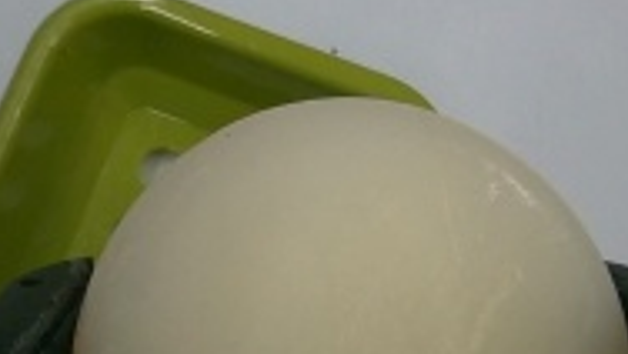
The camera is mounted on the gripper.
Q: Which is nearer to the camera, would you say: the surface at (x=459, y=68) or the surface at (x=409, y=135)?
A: surface at (x=409, y=135)
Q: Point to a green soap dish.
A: (x=65, y=161)
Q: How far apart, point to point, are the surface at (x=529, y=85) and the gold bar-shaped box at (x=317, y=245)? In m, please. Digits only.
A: No gold bar-shaped box in view
